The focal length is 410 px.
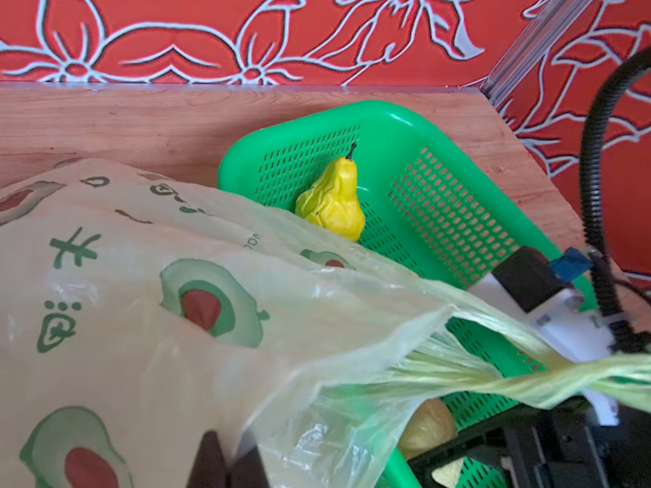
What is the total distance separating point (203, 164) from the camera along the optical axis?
43.8cm

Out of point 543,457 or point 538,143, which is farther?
point 538,143

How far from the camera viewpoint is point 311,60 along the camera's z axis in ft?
1.870

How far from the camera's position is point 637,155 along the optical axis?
2.165ft

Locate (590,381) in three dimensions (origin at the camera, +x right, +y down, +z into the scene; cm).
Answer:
(10.3, 5.2, 20.0)

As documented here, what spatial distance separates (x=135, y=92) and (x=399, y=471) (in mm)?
440

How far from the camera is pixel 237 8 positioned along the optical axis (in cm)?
46.2

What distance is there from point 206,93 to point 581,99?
559 millimetres

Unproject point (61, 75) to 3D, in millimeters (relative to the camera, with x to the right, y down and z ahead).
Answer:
(-311, -188, 420)

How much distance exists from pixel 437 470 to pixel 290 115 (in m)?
0.392

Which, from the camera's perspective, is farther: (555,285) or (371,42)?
(371,42)

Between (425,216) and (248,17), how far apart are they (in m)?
0.302

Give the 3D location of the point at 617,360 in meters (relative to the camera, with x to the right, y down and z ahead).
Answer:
(0.113, 0.043, 0.200)

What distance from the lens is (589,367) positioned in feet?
0.653

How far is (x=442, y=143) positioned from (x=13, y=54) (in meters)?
0.472

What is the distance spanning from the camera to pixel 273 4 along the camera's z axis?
478 mm

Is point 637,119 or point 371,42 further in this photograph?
point 637,119

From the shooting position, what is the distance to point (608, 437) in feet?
0.765

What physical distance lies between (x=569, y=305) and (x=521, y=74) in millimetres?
599

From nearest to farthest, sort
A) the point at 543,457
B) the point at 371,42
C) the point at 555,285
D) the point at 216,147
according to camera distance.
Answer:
the point at 543,457
the point at 555,285
the point at 216,147
the point at 371,42

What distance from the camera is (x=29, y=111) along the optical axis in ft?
1.231

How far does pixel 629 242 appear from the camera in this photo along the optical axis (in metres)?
0.682

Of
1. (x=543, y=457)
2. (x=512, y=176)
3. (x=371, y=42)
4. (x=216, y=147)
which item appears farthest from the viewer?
(x=512, y=176)
